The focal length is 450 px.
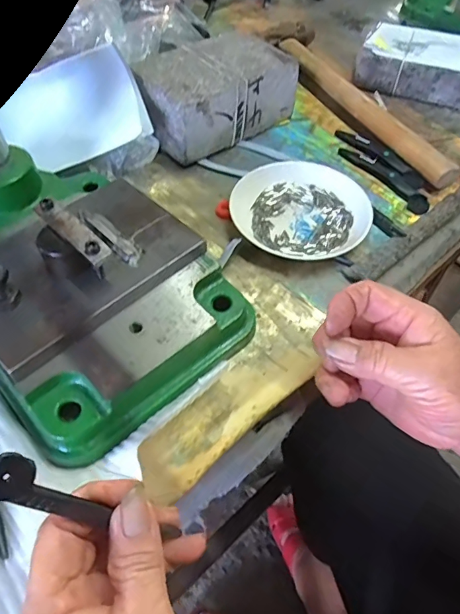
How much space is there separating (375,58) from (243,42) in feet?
0.50

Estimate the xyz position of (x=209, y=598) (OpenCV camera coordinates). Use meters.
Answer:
(-0.031, 0.437, 0.679)

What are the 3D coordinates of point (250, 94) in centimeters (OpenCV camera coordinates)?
(2.0, -20.2, 43.2)

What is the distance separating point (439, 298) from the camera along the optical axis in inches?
41.47

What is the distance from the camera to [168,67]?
1.409 feet

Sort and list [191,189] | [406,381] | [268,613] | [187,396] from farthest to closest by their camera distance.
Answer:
1. [268,613]
2. [191,189]
3. [187,396]
4. [406,381]

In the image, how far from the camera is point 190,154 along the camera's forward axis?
422 mm

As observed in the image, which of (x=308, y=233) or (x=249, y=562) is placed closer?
(x=308, y=233)

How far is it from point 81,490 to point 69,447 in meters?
0.07

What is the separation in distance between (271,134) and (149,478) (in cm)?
36.5

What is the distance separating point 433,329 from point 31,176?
1.034 ft

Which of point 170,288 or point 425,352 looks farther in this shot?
point 170,288

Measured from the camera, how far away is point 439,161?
0.41 meters

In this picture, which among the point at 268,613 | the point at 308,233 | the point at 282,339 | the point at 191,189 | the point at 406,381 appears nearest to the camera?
the point at 406,381

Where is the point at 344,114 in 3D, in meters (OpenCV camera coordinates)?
(0.124, -0.208, 0.488)

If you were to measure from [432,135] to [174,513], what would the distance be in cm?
44.6

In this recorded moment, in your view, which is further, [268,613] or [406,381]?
[268,613]

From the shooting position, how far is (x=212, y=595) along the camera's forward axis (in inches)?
26.78

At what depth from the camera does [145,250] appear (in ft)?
1.01

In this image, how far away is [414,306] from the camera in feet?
0.85

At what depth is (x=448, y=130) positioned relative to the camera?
1.576 ft

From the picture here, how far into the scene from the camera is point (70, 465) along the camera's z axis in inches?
10.48

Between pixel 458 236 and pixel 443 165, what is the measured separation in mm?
68
